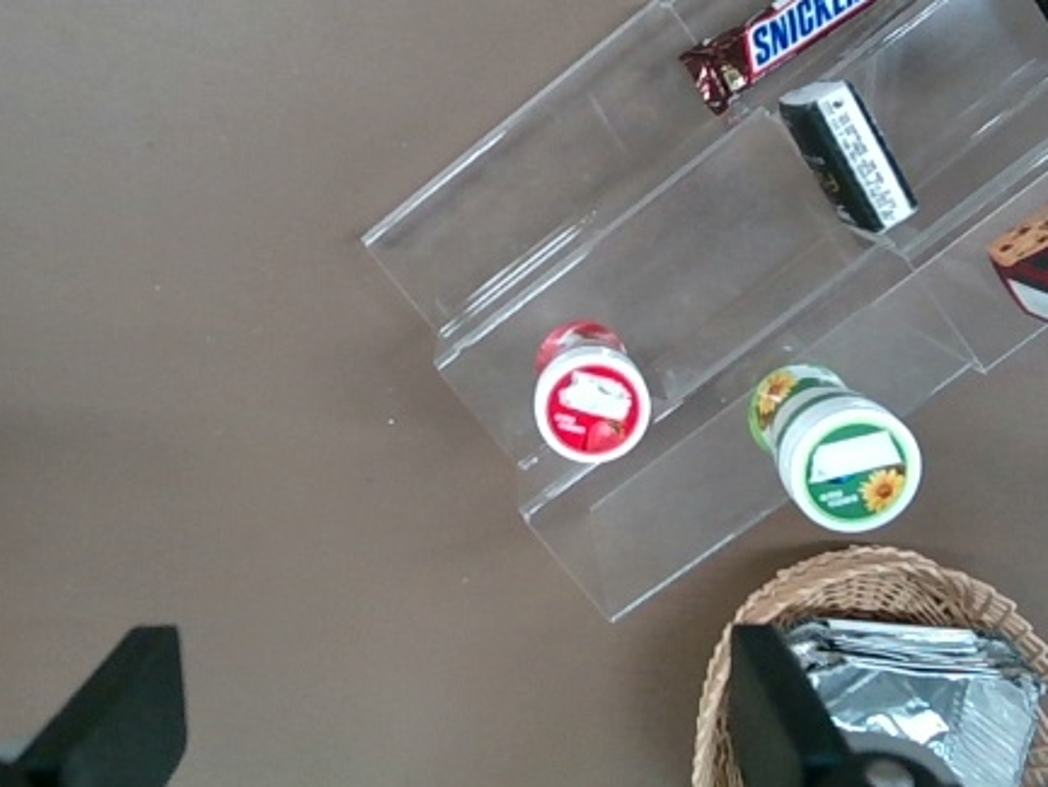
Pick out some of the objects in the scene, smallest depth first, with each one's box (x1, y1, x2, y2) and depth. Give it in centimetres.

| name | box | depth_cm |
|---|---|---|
| white red-labeled container | [748, 363, 922, 533] | 37.1 |
| white red-labeled container | [535, 320, 651, 465] | 40.4 |
| clear plastic bin | [520, 254, 975, 620] | 59.1 |

